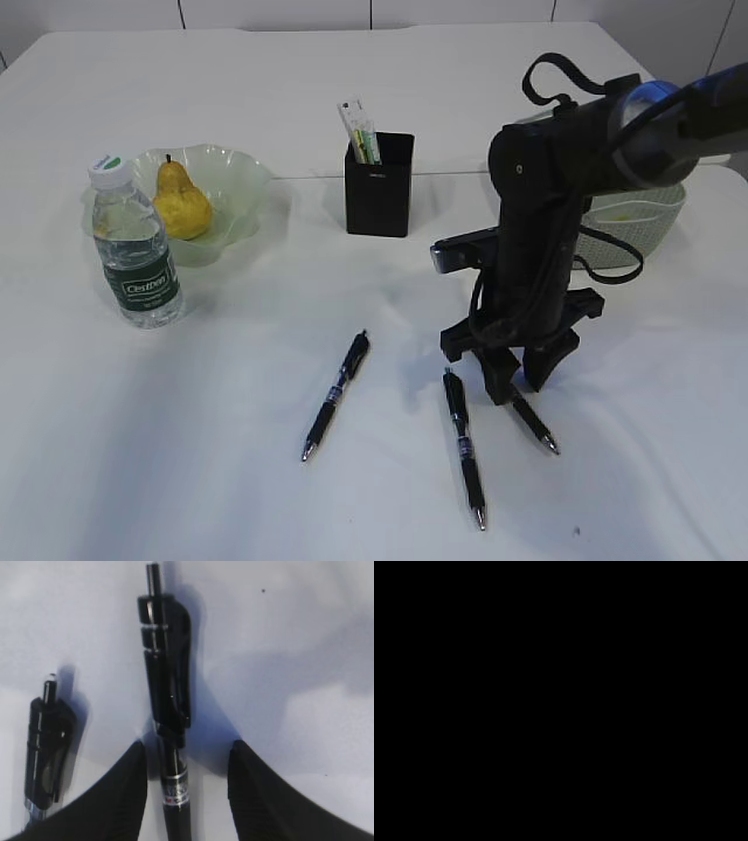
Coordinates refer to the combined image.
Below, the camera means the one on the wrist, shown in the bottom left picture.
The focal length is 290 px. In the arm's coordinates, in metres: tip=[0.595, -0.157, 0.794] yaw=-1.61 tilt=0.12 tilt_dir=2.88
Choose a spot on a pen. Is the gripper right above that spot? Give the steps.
Pen: at (169, 695)
Spot straight below the gripper: (185, 749)
Offset right in the image: about -0.005 m
Offset up in the image: about 0.033 m
Image right, in the arm's axes = (cos(yaw), sin(yaw)) = (cos(-1.61), sin(-1.61)) = (-0.039, -0.999)
Image up, in the arm's axes = (-sin(yaw), cos(yaw)) = (0.999, -0.039)
Move = offset right * image right + offset up * image up = -0.005 * (-0.039, -0.999) + 0.033 * (0.999, -0.039) = (0.033, 0.004) m
New position = tip + move = (0.595, -0.157) + (0.033, 0.004) = (0.628, -0.153) m
Length of the move = sqrt(0.033^2 + 0.004^2) = 0.033 m
Lined up (within 0.02 m)? 0.033 >= 0.02, so no
